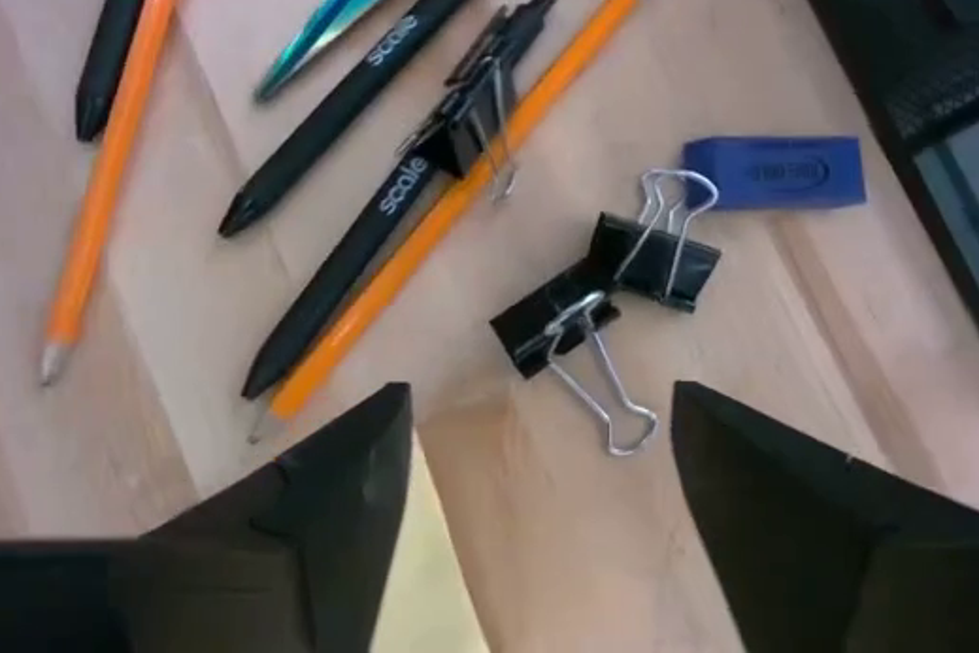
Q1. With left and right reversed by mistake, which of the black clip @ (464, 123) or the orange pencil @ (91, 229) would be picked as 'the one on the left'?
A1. the black clip

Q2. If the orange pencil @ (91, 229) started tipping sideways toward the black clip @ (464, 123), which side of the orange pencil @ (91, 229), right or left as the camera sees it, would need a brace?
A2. right

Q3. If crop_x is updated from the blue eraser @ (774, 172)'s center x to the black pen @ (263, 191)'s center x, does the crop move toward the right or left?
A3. left

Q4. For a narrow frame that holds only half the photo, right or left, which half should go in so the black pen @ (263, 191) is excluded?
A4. right

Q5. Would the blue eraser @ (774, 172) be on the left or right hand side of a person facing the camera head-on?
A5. left

